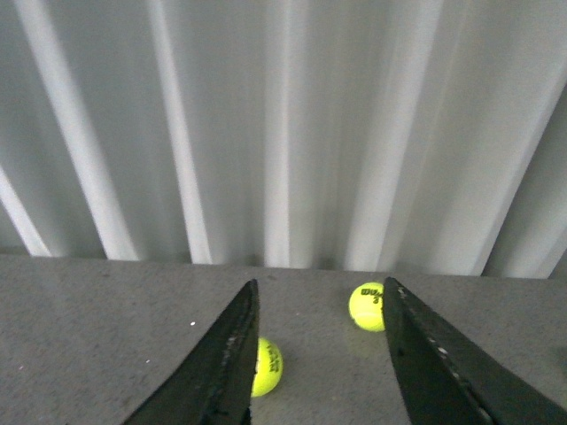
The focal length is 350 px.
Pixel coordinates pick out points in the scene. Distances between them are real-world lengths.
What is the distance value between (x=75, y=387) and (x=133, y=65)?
0.410 meters

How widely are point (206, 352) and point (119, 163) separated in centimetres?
52.2

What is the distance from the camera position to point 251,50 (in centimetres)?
43.9

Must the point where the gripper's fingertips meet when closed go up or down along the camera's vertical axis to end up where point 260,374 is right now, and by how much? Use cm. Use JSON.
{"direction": "down", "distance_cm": 15.6}

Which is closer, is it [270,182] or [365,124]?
[365,124]

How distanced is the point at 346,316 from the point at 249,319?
49.3 centimetres

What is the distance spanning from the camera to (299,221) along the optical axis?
568 millimetres

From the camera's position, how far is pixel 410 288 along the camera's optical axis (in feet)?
2.003

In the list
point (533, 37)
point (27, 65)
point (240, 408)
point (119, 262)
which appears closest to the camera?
point (240, 408)

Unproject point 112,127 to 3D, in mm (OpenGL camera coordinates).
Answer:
(-242, 127, -496)

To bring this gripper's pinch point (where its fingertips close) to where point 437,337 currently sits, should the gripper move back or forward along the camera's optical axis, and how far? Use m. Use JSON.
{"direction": "back", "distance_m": 0.028}

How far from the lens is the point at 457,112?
47.7 centimetres

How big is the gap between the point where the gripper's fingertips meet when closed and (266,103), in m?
0.408

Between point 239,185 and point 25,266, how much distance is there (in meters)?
0.405

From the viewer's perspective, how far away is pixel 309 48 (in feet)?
1.389

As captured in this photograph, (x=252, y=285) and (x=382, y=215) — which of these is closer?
(x=252, y=285)

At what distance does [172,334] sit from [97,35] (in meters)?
0.403

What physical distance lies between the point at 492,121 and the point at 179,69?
417 millimetres

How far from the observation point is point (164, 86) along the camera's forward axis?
0.453 meters

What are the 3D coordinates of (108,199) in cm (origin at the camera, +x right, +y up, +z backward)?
(-27.3, 2.8, -54.9)

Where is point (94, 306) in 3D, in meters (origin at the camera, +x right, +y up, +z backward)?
(-0.288, -0.136, -0.536)

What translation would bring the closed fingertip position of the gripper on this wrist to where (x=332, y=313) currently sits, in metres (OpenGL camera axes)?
(0.068, -0.128, -0.447)

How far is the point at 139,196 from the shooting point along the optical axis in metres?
0.569

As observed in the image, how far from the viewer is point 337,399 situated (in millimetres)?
430

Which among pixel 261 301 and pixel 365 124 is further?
pixel 261 301

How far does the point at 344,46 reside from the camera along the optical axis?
0.436 metres

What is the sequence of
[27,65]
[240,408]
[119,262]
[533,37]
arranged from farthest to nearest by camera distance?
[119,262] > [27,65] > [533,37] > [240,408]
